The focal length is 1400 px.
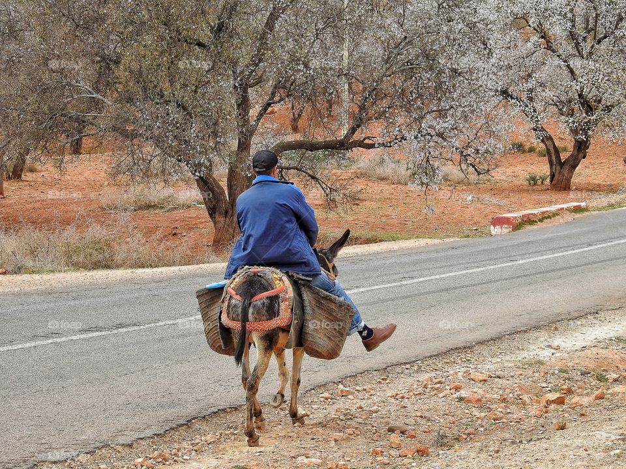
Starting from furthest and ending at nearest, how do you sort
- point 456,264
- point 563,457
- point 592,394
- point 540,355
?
point 456,264
point 540,355
point 592,394
point 563,457

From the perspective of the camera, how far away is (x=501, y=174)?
72.0 m

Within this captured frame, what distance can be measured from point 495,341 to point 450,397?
3677mm

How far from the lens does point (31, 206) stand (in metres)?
49.8

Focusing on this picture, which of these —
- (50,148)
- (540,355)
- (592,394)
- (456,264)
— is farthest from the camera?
(50,148)

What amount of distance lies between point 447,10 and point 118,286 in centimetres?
1484

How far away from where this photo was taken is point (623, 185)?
2306 inches

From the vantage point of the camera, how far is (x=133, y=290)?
68.4ft

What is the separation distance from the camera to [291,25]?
3128 cm

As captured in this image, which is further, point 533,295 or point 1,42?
point 1,42

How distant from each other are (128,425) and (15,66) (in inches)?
812

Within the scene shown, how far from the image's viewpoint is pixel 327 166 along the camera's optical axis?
37.7 meters

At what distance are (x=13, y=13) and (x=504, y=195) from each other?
24687 mm

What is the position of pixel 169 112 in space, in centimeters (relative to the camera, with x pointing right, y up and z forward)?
(-286, 243, 2783)

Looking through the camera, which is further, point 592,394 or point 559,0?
point 559,0

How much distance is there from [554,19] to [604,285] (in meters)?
29.7

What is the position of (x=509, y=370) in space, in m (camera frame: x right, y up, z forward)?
(1.99, -1.37, 14.13)

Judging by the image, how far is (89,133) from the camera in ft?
102

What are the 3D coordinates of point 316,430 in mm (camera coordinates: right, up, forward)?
(28, -1543, 11016)

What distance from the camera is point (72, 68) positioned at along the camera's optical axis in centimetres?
2950

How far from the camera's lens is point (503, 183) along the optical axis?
64437 mm

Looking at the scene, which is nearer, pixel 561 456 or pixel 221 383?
pixel 561 456

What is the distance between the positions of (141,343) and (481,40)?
3190 centimetres
